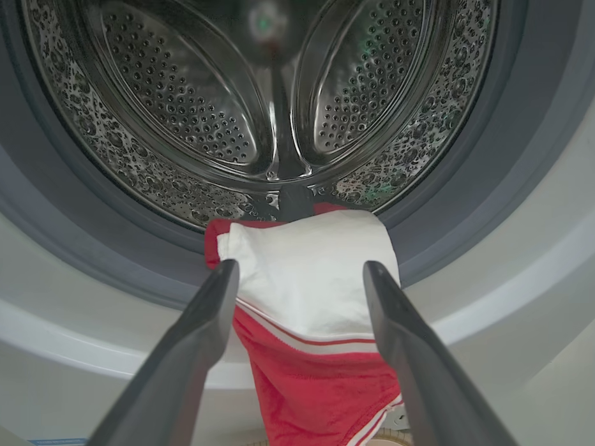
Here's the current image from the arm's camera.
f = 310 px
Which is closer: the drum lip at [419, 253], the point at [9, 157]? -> the point at [9, 157]
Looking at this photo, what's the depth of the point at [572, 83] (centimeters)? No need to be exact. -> approximately 14 cm
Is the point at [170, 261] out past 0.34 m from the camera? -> no
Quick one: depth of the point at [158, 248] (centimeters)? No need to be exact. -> approximately 22 cm
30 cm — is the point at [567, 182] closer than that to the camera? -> yes
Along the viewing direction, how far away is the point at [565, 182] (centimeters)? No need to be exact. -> approximately 18 cm
